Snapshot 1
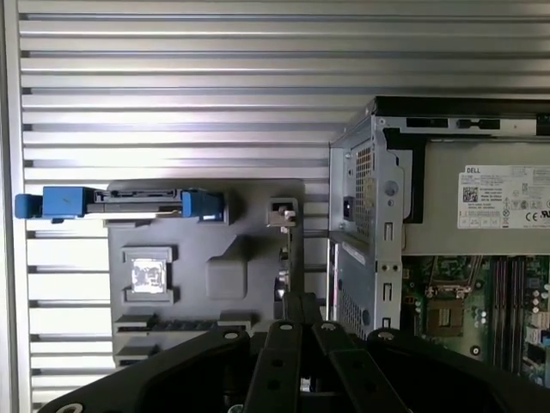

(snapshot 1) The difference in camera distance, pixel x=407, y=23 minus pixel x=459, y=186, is 5.7 inches.
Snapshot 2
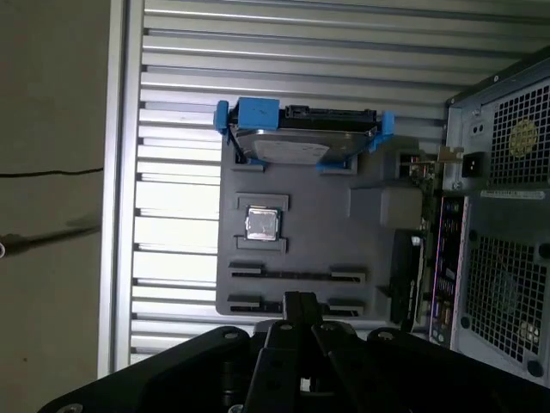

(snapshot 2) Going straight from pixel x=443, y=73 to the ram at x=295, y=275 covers 10.9 inches.
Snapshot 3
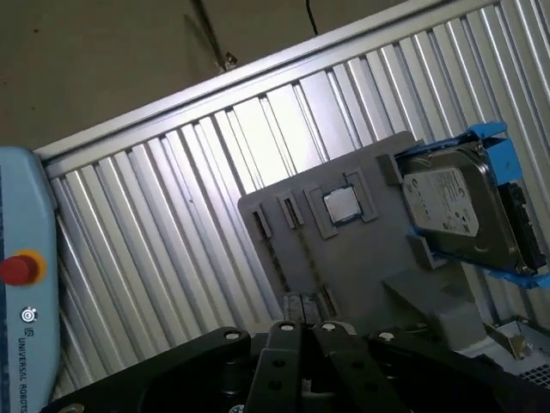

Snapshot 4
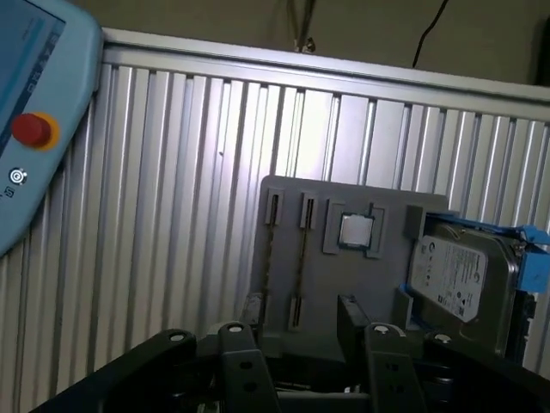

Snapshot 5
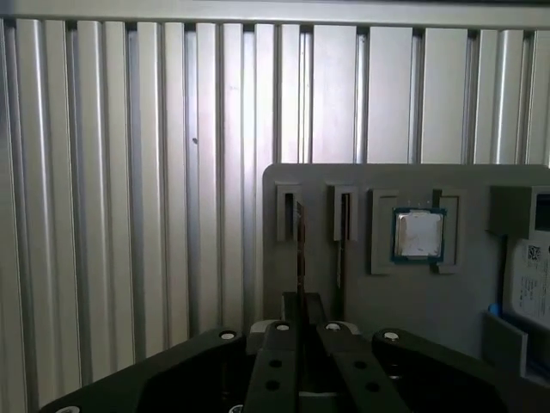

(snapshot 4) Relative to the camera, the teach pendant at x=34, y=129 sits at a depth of 12.3 inches.
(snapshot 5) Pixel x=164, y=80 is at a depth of 9.1 inches.
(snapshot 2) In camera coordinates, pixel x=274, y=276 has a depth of 14.5 inches.
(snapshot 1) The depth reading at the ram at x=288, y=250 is 11.8 inches.
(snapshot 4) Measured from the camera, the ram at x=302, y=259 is 14.4 inches away.
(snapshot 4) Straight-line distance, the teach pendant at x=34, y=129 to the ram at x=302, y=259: 11.3 inches.
